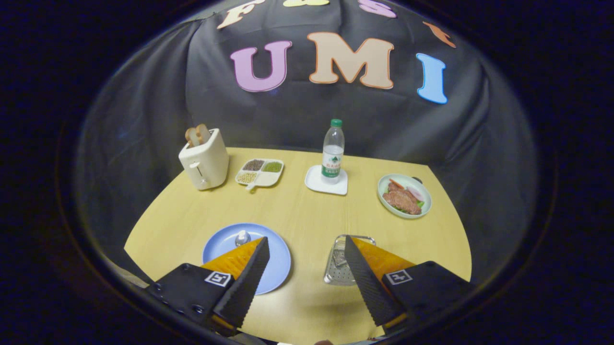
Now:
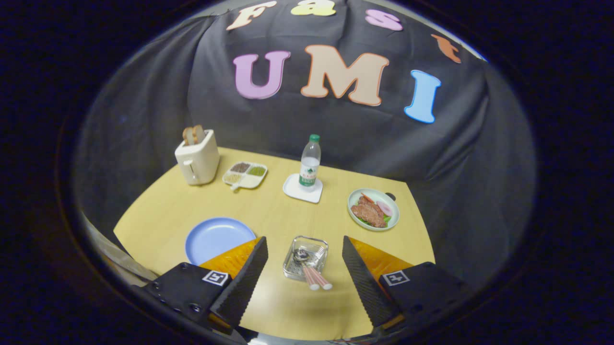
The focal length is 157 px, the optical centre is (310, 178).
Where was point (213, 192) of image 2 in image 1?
[227, 195]
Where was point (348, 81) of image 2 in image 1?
[357, 65]
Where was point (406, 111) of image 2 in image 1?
[419, 93]
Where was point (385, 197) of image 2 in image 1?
[414, 181]
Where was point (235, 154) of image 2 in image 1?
[246, 152]
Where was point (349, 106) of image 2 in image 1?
[362, 90]
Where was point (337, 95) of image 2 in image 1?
[349, 79]
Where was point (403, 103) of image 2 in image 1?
[415, 85]
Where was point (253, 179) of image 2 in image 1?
[269, 176]
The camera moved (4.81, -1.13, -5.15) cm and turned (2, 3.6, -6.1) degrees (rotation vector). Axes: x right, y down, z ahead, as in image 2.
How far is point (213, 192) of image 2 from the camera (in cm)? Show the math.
Same point in image 1: (227, 195)
Lens distortion: too large to triangulate
Depth: about 49.9 cm
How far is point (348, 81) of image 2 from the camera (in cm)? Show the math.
Same point in image 1: (357, 65)
Lens distortion: too large to triangulate
Depth: about 51.4 cm
